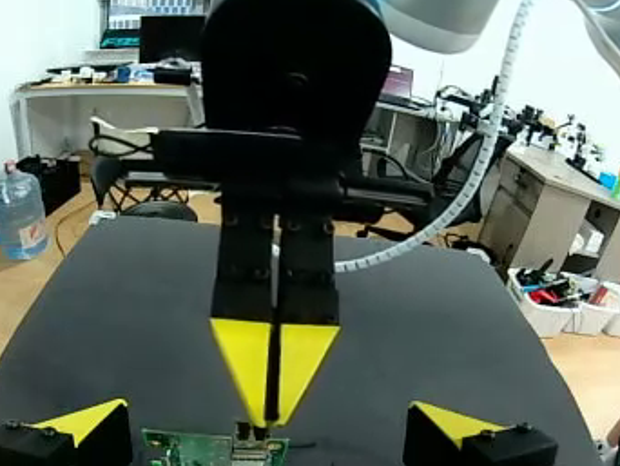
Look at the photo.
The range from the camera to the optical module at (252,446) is 146 mm.
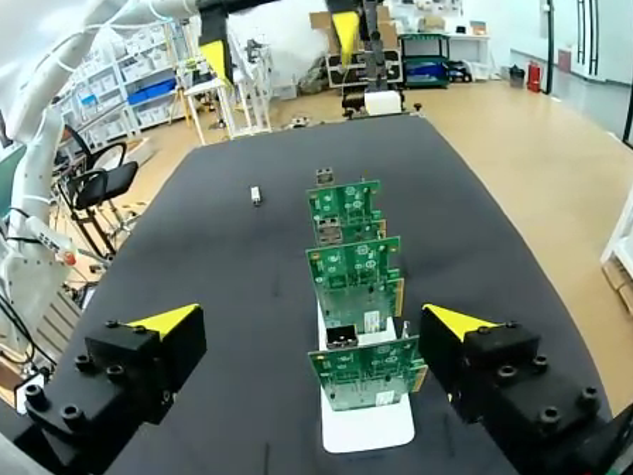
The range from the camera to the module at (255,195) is 536 mm.
